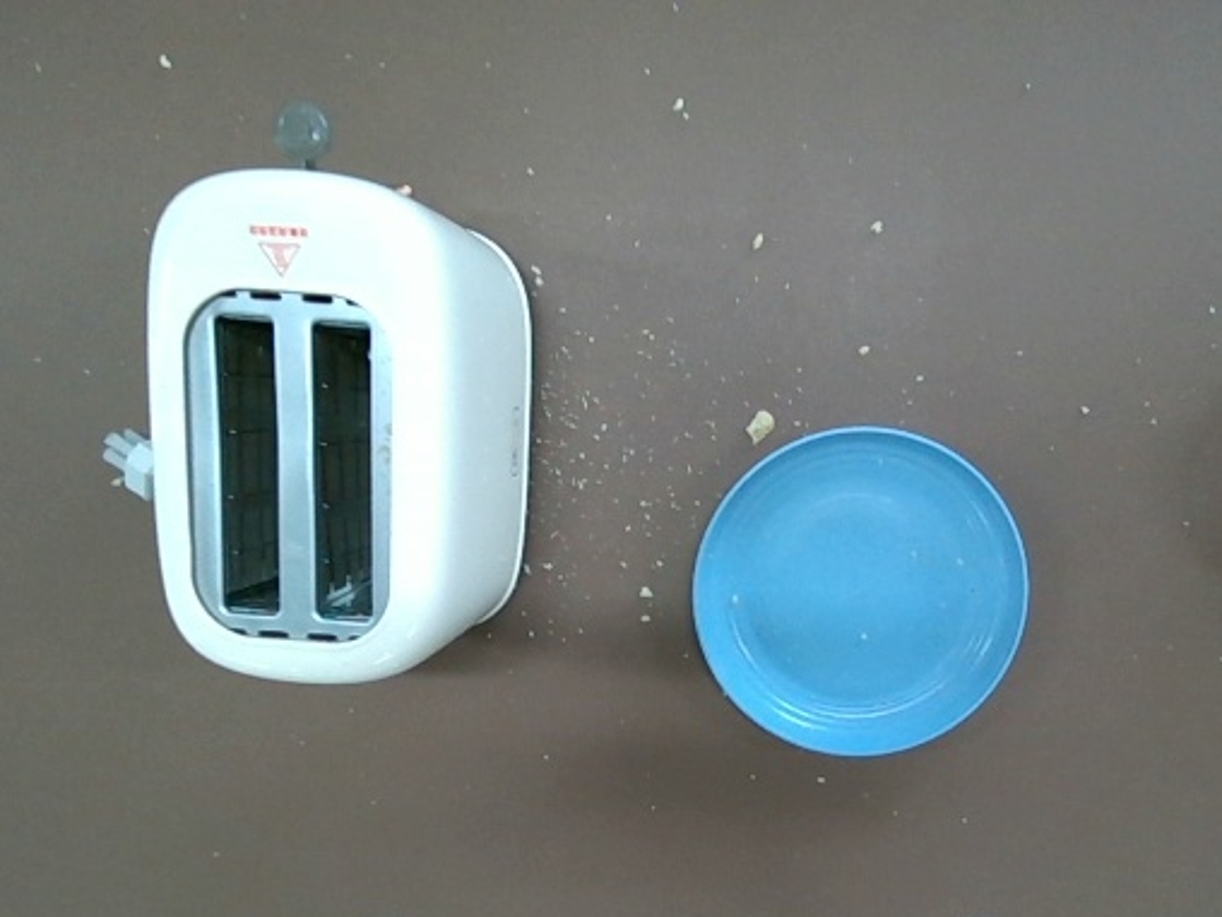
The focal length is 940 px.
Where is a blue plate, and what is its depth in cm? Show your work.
Location: (859, 588)
Edges: (743, 710), (978, 475)
Apparent span = √((978 − 743)² + (710 − 475)²) = 332 px
Actual span ≈ 19.7 cm
Depth = focal length × actual span ÷ apparent span = 940 × 19.7 ÷ 332 = 55.8 cm
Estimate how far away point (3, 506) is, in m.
0.565
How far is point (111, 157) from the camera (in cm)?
52.7
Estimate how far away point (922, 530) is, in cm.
55.9
